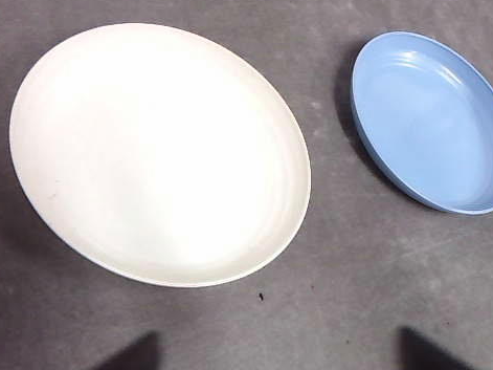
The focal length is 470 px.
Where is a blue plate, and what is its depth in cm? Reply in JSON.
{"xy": [434, 125], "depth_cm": 48.4}
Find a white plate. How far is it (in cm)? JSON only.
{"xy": [160, 154], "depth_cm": 34.3}
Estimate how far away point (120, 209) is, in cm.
31.4
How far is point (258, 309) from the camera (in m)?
0.334
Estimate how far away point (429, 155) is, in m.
0.463
